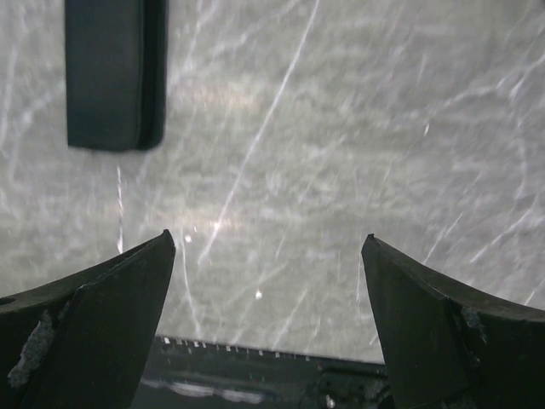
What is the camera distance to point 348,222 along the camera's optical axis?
14.76 inches

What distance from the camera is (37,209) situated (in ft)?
1.34

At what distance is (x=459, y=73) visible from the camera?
33.4 centimetres

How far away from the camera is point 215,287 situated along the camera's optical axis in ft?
1.33

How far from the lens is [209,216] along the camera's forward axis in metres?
0.39

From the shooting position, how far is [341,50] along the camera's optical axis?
0.34 m

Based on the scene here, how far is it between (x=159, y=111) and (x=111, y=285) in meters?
0.31

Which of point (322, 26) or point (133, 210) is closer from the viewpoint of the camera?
point (322, 26)

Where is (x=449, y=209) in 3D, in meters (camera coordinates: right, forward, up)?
(0.185, 0.361, -0.007)

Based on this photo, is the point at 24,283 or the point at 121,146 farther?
the point at 24,283

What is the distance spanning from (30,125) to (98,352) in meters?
0.41

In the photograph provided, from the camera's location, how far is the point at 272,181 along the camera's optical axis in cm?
37.4

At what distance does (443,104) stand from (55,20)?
1.397 feet

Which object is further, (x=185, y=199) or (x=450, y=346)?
(x=185, y=199)

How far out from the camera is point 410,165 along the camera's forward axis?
1.169 feet

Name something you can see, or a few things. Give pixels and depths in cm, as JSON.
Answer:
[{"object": "case", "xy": [115, 72], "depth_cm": 34.5}]

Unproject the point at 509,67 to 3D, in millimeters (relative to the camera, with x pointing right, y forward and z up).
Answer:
(230, 329, 134)
